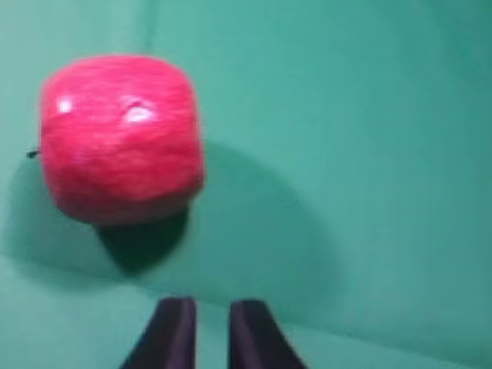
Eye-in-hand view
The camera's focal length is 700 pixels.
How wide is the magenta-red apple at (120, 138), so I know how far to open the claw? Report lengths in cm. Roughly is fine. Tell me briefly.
The physical width of the magenta-red apple at (120, 138) comes out to 7 cm.
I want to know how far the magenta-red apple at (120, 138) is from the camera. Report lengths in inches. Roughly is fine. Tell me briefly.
From the lens, the magenta-red apple at (120, 138) is about 11 in away.
